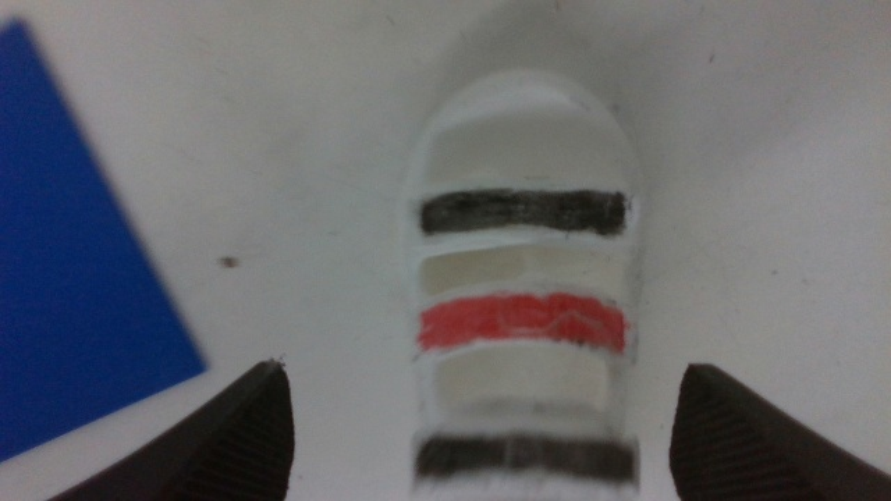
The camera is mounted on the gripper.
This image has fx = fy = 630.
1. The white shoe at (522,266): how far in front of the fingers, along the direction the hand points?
2.9 centimetres.
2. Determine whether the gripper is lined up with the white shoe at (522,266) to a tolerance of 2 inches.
Yes.
